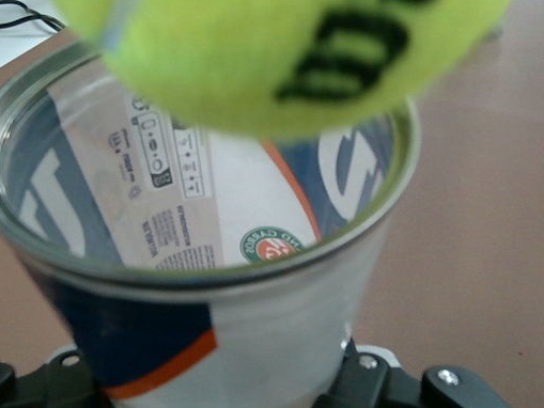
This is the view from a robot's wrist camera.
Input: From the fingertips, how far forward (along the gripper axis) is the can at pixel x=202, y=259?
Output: Something like 1.7 cm.
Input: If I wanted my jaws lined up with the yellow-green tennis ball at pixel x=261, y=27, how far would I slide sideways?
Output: Just about 1.1 cm to the right.
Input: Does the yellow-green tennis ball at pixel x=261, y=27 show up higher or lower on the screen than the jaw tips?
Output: The yellow-green tennis ball at pixel x=261, y=27 is higher in the image.
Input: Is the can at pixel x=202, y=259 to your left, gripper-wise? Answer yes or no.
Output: yes
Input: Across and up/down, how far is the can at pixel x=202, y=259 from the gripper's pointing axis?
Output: It's 1.3 cm to the left and 2.6 cm up.
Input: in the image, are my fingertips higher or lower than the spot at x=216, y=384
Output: In the image, the fingertips appear higher than the spot at x=216, y=384.
